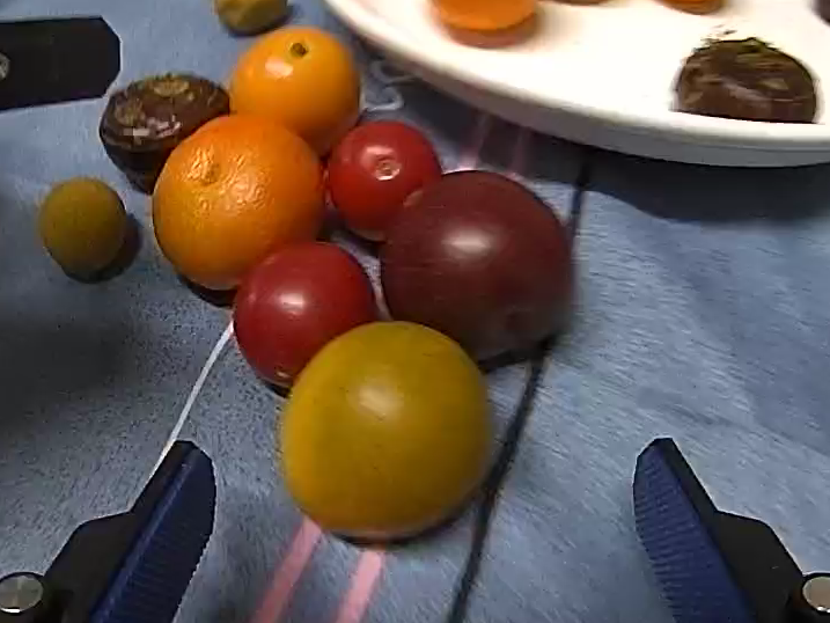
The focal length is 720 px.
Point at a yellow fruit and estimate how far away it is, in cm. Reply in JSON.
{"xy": [387, 416], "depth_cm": 11.4}
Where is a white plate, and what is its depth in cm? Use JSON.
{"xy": [593, 75], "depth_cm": 21.0}
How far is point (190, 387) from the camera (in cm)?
15.7
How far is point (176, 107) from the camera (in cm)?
19.4
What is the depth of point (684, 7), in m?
0.236
